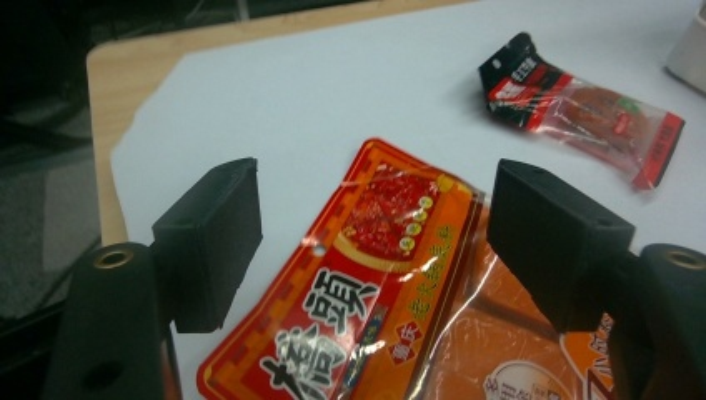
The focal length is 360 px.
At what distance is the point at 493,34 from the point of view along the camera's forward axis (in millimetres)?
381

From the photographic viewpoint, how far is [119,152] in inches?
9.59

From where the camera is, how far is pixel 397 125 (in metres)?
0.279

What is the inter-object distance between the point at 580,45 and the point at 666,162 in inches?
7.22

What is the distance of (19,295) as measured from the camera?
83.5 cm

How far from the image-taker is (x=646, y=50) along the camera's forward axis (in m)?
0.379

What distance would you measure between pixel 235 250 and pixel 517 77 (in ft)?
1.013

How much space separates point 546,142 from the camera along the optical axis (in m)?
0.278

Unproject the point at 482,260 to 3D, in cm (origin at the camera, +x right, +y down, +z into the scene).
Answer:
(6.8, 3.2, 19.0)

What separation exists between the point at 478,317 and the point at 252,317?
10.9 centimetres

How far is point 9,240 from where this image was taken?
91.4 cm

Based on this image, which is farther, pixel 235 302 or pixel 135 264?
pixel 235 302

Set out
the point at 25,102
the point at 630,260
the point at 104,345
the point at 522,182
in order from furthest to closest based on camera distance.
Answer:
the point at 25,102, the point at 522,182, the point at 630,260, the point at 104,345

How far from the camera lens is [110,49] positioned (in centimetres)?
34.3

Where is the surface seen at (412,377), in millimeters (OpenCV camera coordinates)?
(25, 76, 155)

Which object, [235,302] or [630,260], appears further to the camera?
[235,302]

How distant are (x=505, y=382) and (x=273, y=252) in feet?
0.425
